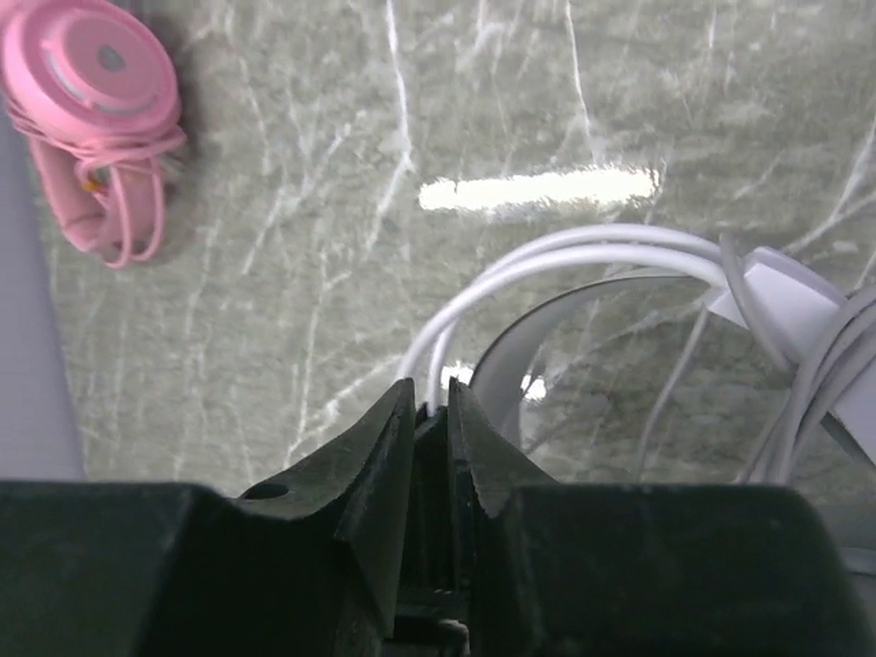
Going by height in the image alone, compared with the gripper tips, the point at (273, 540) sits lower.
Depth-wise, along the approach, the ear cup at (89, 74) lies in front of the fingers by 27.4 cm.
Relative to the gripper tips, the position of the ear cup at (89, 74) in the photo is higher.
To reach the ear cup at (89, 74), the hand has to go left.
